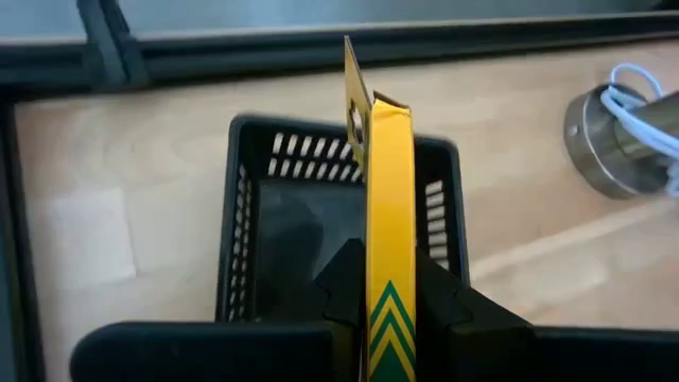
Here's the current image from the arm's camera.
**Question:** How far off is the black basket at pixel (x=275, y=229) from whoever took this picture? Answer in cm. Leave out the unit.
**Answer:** 19.3

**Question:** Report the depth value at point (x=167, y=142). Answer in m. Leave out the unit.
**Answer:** 0.190

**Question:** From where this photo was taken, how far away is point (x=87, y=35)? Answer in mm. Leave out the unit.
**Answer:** 165

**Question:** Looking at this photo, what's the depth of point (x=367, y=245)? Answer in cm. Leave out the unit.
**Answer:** 7.2

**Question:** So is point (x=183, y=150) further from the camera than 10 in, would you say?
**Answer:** No

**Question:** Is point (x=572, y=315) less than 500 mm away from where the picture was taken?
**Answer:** Yes

